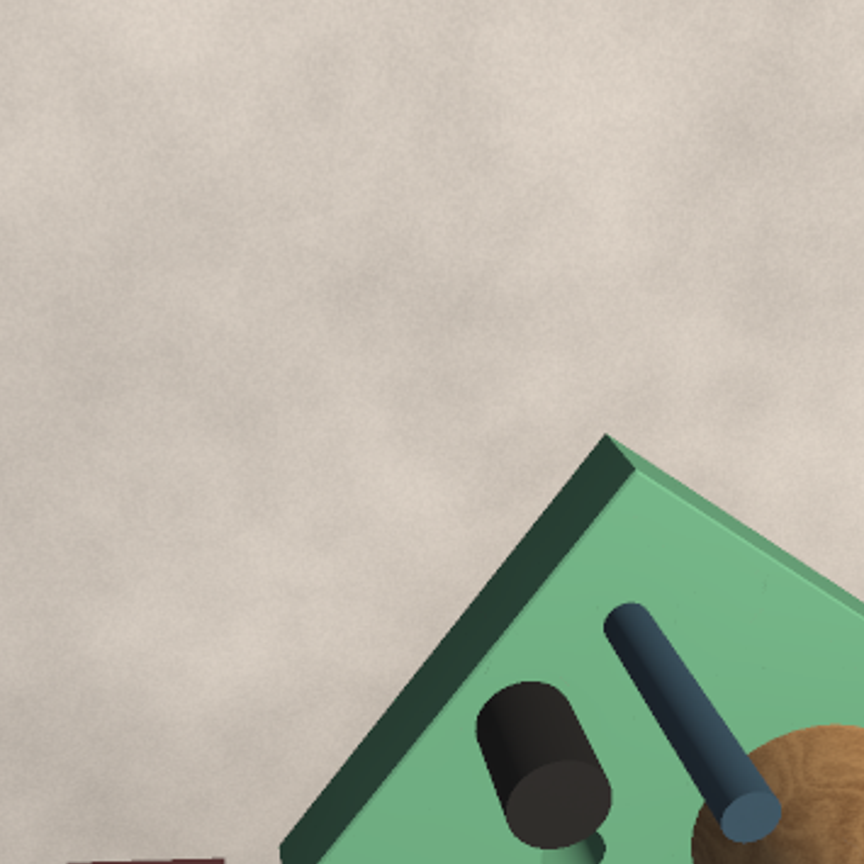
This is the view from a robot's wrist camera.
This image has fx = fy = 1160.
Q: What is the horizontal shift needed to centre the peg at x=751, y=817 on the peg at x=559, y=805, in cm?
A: 2.7 centimeters.
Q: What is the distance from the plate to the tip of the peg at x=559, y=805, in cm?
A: 2.2 centimeters.
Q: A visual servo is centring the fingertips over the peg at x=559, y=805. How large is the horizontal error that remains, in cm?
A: 5.8 centimeters.
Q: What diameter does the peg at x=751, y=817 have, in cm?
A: 0.9 centimeters.
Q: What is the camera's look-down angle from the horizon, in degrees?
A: 64 degrees.
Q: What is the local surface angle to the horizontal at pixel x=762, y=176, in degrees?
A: 0 degrees.
